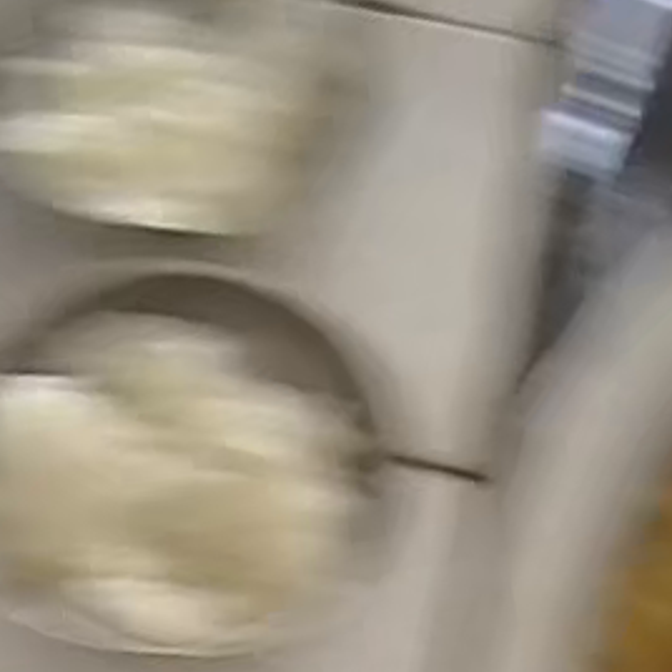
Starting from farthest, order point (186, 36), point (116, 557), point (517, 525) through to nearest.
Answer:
point (186, 36) → point (517, 525) → point (116, 557)

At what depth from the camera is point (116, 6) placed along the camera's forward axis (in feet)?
1.99

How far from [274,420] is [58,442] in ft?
0.24

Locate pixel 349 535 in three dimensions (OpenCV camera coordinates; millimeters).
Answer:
(4, 65, 466)

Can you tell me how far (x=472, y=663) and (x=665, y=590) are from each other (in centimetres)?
12.5

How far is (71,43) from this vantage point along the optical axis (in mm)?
591

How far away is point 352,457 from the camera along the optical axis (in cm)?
47.7

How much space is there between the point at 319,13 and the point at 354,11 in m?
0.01

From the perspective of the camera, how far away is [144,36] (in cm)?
59.6

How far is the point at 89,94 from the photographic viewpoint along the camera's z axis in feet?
1.87

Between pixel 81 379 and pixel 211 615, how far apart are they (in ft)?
0.31

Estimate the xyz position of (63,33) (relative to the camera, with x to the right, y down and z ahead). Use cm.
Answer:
(-11.2, -12.4, 59.4)

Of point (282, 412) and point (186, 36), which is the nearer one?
point (282, 412)

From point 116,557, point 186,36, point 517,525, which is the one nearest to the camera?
point 116,557

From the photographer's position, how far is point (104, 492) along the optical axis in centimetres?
46.1

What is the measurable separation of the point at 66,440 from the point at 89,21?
0.21 meters

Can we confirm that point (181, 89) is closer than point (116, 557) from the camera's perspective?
No

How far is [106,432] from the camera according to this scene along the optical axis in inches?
18.30

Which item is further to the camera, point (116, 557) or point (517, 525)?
point (517, 525)

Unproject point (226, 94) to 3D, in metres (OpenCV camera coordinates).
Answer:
(-0.044, -0.095, 0.576)

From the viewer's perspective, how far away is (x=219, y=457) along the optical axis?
0.47m

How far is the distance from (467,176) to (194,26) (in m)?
0.13

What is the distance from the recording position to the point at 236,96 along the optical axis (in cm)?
57.6
